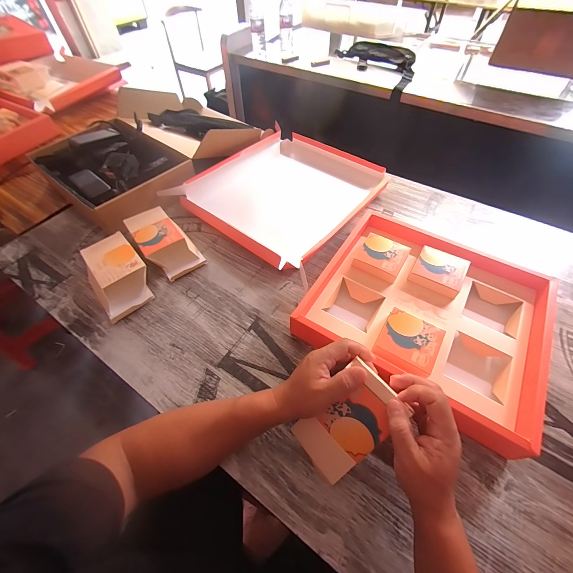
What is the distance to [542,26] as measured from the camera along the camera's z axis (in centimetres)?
86.6

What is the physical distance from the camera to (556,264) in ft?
1.928

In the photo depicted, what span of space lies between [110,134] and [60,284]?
0.495 metres

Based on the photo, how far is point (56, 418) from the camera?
1127 millimetres

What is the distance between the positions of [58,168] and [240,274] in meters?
0.586

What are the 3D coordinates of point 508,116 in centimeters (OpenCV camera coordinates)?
(66.0, -50.5, 82.2)

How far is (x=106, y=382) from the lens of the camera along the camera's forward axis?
1168mm

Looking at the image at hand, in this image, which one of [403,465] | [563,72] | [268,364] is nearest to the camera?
[403,465]

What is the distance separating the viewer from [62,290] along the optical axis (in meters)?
0.565

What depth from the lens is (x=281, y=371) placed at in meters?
0.462

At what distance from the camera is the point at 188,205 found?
66.6 cm

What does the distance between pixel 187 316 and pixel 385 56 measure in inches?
50.33

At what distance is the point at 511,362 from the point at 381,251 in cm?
27.4

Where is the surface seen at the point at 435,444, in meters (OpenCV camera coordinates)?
(0.156, 0.165, 0.289)

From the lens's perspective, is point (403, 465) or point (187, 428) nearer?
point (403, 465)

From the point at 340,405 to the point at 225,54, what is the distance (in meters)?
1.445

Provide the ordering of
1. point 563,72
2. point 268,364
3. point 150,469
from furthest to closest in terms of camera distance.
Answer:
point 563,72 → point 268,364 → point 150,469

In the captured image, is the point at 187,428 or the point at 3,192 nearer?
the point at 187,428

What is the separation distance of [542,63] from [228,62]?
1170 mm

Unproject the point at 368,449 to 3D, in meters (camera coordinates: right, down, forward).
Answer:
(0.099, 0.197, 0.335)

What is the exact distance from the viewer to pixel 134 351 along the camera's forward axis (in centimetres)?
48.3

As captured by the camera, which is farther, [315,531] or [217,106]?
[217,106]

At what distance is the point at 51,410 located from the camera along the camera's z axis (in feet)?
3.734
